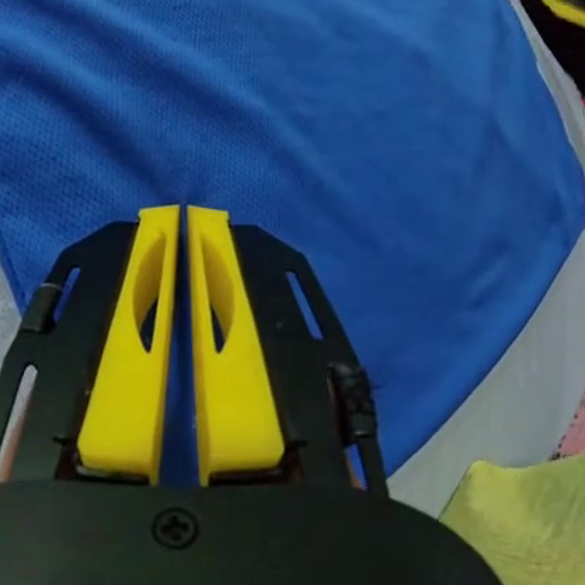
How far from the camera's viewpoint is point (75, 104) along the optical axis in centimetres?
13.4

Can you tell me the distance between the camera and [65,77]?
129 mm

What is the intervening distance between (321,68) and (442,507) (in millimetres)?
339

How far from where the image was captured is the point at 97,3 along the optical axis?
13.5cm

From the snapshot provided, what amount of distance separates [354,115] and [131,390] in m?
0.218

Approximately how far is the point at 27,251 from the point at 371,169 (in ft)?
0.651

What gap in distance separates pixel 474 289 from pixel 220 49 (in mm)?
253

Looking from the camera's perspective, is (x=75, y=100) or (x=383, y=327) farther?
(x=383, y=327)

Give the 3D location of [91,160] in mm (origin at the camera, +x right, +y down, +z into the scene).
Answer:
(-82, -54, 142)

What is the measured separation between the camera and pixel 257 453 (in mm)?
69

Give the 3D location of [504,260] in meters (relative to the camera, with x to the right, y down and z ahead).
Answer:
(0.190, -0.021, 0.336)

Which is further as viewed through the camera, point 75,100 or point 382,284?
point 382,284

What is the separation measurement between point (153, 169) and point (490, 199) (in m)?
0.289

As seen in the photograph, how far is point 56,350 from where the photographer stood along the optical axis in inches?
2.77

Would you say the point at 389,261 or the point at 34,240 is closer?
the point at 34,240

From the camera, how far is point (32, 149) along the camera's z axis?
126 millimetres

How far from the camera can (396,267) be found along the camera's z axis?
0.819 feet

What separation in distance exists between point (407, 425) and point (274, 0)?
0.276 m

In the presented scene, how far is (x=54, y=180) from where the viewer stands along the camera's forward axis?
133mm

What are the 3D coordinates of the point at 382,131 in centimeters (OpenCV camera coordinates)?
(6.3, -10.2, 24.7)

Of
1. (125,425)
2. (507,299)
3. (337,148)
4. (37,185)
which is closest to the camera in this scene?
(125,425)

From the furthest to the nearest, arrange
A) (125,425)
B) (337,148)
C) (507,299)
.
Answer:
(507,299)
(337,148)
(125,425)

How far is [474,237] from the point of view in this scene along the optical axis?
0.307 metres
